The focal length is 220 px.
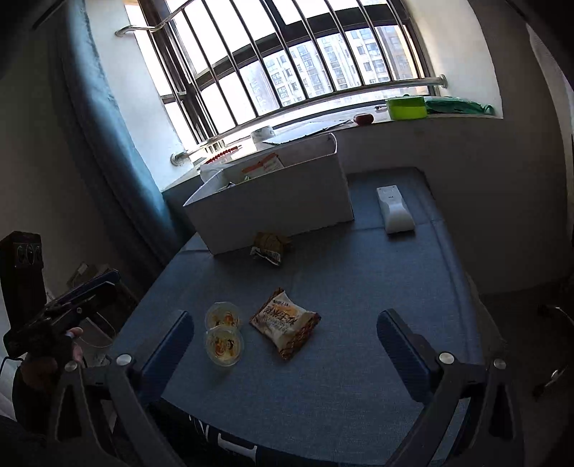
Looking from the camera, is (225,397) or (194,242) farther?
(194,242)

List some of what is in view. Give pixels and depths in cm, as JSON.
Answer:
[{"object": "green box", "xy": [407, 107], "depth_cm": 36.4}, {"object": "dark crumpled snack packet", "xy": [269, 248], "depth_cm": 33.5}, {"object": "white remote", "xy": [395, 208], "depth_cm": 29.4}, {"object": "orange-and-white snack packet", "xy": [285, 323], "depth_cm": 22.3}]

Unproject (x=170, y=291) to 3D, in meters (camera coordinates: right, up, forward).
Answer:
(-0.222, -0.084, 0.391)

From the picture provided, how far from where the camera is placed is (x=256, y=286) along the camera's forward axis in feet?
1.039

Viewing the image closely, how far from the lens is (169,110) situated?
33.68 inches

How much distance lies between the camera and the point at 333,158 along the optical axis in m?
0.295

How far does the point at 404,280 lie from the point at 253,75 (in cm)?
104.4

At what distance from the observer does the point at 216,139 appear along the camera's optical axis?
103.0 centimetres

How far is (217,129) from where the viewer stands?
1028mm

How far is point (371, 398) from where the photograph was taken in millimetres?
146

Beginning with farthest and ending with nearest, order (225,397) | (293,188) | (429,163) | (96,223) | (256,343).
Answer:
(96,223)
(429,163)
(293,188)
(256,343)
(225,397)

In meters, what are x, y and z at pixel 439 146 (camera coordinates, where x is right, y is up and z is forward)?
(0.382, 0.250, 0.396)

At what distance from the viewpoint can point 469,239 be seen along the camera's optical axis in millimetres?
507

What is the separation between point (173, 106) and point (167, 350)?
123.7 cm

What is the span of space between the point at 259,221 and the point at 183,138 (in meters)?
0.913

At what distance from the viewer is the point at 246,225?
1.251 feet

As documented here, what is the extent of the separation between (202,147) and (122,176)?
0.523 m

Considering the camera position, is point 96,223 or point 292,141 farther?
point 96,223
